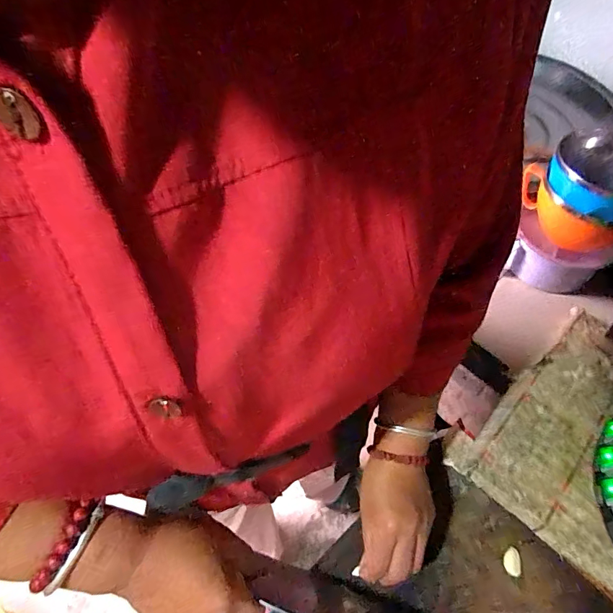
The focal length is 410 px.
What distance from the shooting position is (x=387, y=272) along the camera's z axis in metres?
0.182

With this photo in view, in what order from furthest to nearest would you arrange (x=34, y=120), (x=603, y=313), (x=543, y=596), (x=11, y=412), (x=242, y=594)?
1. (x=603, y=313)
2. (x=543, y=596)
3. (x=242, y=594)
4. (x=11, y=412)
5. (x=34, y=120)

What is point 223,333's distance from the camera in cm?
16.9

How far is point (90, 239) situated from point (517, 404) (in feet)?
1.604

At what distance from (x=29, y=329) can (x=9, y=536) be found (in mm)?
211

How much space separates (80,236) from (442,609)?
474 mm

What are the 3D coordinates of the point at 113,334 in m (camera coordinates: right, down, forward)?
(-0.068, 0.011, 0.157)

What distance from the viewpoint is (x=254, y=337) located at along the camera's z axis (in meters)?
0.172

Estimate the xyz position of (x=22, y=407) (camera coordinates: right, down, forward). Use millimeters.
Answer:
(-103, 38, 163)

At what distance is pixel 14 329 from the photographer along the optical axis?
0.152 m

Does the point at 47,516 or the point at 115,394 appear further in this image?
the point at 47,516

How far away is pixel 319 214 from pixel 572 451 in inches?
17.85

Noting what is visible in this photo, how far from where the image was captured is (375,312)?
0.188m

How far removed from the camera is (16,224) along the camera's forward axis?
138 millimetres

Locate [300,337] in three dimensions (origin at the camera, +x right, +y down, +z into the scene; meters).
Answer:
(-0.001, 0.014, 0.179)

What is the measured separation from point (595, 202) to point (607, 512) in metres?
0.353

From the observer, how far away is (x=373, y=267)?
17.8 centimetres

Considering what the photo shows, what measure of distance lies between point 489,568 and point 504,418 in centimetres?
16.7

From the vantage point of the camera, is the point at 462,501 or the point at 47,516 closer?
the point at 47,516

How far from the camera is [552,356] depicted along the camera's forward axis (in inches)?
19.68

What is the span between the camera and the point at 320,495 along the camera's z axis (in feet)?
3.553

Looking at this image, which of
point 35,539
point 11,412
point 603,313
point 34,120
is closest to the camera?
point 34,120

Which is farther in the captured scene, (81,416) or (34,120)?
(81,416)
